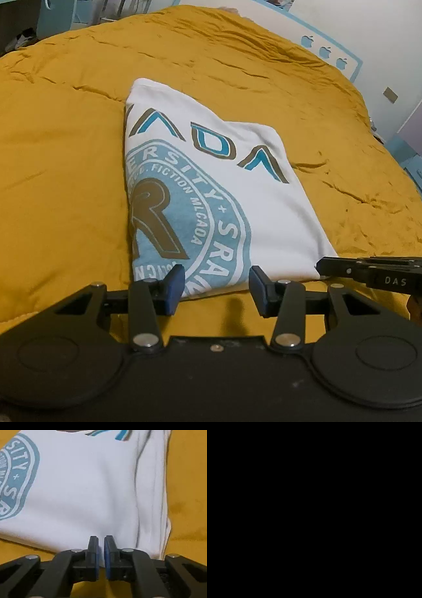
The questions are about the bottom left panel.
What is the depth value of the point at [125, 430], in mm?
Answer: 227 millimeters
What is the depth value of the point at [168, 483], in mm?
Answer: 190 millimeters
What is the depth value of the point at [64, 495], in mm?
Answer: 193 millimeters
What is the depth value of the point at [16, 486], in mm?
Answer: 215 millimeters
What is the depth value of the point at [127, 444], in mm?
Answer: 206 millimeters
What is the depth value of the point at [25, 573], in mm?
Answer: 77 millimeters
